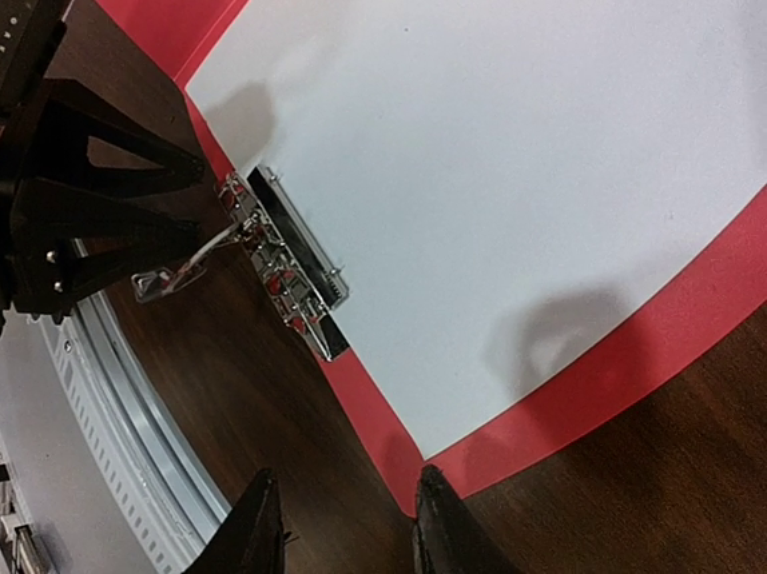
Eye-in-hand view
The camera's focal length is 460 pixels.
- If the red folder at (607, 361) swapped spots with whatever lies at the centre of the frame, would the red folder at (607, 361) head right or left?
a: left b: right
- a
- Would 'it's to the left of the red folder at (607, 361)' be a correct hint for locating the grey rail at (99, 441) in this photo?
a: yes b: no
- a
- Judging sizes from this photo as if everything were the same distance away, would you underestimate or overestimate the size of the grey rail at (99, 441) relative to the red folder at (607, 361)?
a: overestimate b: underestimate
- b
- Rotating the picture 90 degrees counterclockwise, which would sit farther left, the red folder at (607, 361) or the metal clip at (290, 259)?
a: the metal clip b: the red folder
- a
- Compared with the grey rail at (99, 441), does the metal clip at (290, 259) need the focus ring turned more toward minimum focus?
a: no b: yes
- b
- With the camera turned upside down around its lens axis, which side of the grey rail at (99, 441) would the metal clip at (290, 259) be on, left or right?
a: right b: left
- b
